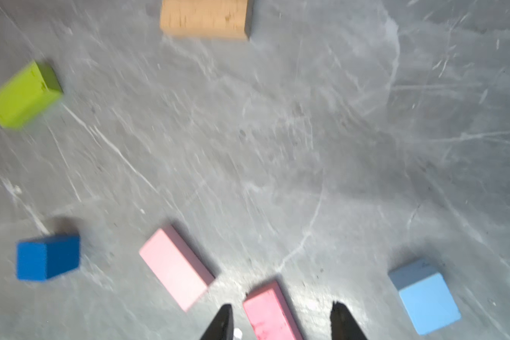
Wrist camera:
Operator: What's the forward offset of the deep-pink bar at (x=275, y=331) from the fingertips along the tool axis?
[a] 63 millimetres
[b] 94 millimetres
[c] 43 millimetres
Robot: [a]
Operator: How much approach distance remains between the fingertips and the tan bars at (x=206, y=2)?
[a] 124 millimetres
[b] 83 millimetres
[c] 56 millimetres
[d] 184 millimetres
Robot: [d]
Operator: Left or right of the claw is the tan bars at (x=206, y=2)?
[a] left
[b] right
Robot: [a]
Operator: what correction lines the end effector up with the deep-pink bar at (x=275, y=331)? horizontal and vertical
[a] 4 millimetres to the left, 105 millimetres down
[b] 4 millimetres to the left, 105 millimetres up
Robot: [a]
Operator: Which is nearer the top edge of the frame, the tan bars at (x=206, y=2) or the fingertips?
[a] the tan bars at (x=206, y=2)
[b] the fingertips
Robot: [a]
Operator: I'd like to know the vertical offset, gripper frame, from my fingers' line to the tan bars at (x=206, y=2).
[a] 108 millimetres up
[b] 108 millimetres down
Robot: [a]
